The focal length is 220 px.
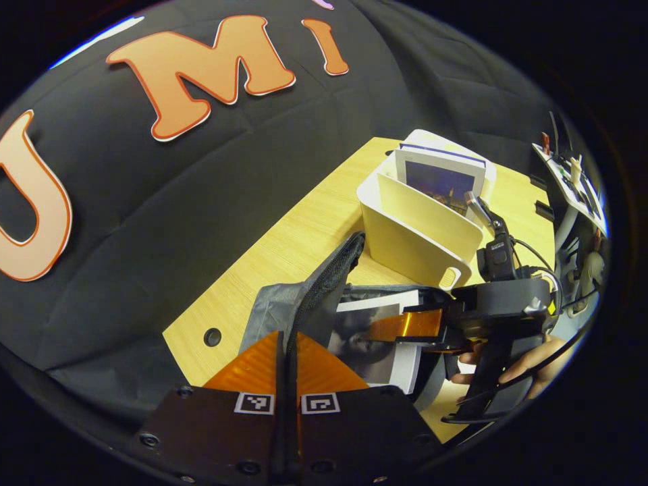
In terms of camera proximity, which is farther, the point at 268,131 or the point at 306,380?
the point at 268,131

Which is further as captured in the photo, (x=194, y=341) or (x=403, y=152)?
(x=194, y=341)

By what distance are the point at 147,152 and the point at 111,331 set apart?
48.4 cm

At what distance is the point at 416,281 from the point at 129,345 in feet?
2.473

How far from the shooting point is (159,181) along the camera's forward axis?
283 millimetres

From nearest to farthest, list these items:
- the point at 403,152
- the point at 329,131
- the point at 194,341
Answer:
the point at 403,152 < the point at 194,341 < the point at 329,131

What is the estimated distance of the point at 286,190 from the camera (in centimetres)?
59.0

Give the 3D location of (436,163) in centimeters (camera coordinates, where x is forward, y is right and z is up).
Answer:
(31.2, 19.9, 15.0)

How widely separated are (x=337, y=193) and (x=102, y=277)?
67.1 centimetres

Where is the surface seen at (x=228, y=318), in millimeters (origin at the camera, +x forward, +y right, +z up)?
(456, -225, -210)

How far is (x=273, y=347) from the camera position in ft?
0.362

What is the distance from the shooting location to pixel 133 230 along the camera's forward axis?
0.910 ft

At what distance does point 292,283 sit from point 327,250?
0.405 feet

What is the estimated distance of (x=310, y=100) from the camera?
484 millimetres

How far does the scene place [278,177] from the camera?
1.762ft

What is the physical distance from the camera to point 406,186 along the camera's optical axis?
36.6cm

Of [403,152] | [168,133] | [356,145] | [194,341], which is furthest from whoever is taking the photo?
[356,145]

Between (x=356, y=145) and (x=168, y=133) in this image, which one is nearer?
(x=168, y=133)

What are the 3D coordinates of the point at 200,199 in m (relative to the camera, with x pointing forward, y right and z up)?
(0.377, -0.247, 0.104)

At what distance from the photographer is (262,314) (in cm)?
42.1

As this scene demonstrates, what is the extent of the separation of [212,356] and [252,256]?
322 mm

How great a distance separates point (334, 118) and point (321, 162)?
0.184 meters

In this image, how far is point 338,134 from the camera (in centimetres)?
66.3
